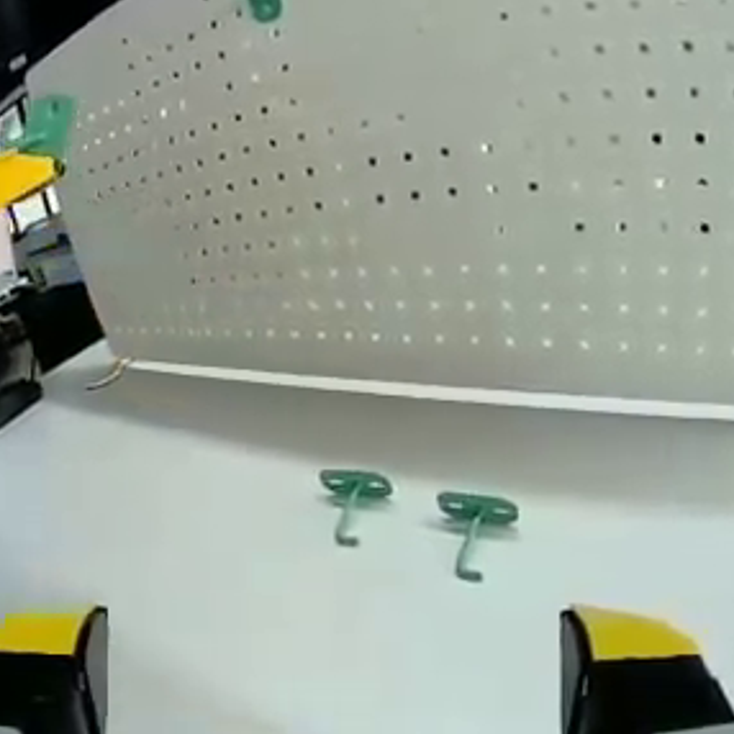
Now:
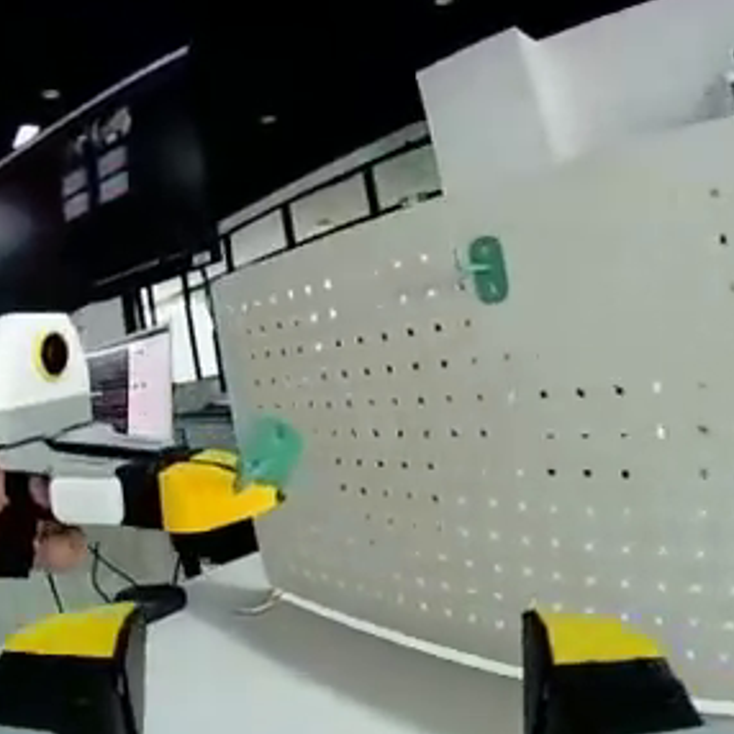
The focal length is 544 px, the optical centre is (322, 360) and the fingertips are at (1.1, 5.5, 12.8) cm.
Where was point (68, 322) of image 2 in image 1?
out of view
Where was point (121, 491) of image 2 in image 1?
out of view
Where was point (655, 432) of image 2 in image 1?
[478, 148]
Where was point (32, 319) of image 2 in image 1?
out of view
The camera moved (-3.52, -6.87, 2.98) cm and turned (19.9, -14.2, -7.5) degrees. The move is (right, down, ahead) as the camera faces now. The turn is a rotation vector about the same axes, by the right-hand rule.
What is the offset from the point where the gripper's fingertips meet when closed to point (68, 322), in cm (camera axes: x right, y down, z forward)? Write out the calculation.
Same point in image 1: out of view, so can't triangulate
Depth by eye ≈ 26.2 cm
Right of the camera ≈ -13.3 cm
Down from the camera ≈ -2.0 cm
Offset = (right, down, depth) - fingertips = (-13.3, -2.0, 26.2) - (1.1, 5.5, 12.8) = (-14.4, -7.5, 13.4) cm
Between the fingers? no
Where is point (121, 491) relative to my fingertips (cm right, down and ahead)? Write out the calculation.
Same point in image 1: out of view, so can't triangulate
Depth by eye ≈ 21.3 cm
Right of the camera ≈ -8.5 cm
Down from the camera ≈ 5.5 cm
Offset = (right, down, depth) - fingertips = (-8.5, 5.5, 21.3) - (1.1, 5.5, 12.8) = (-9.6, 0.0, 8.5) cm
Between the fingers? no
